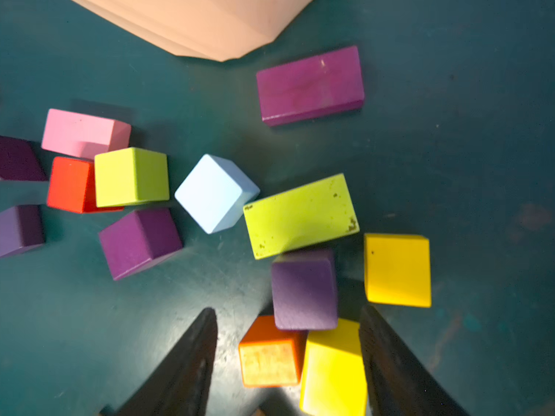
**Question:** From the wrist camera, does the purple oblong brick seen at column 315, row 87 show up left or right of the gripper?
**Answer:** Right

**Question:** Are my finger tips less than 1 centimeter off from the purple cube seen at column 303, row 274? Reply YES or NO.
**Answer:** NO

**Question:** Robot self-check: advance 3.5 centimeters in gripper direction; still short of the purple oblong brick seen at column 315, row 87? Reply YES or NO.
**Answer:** YES

